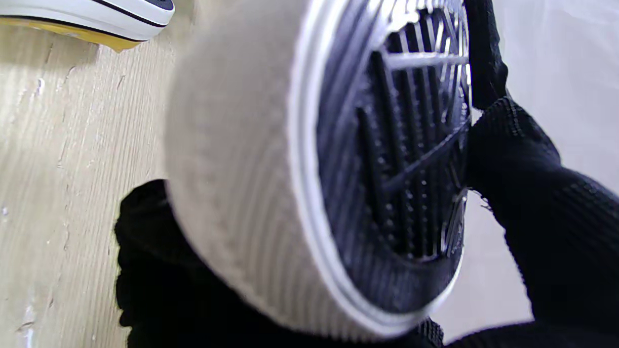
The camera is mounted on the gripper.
Between pixel (127,176) and pixel (511,43), the lens is nearest to pixel (127,176).
Pixel (511,43) and pixel (127,176) sit about 639 millimeters from each other.
Along the camera's viewing axis, pixel (9,303) is 163 millimeters out.
The estimated depth of pixel (134,139) from the camera is 285 millimeters.
distance from pixel (38,83) to pixel (54,20) is roughly 56 millimeters
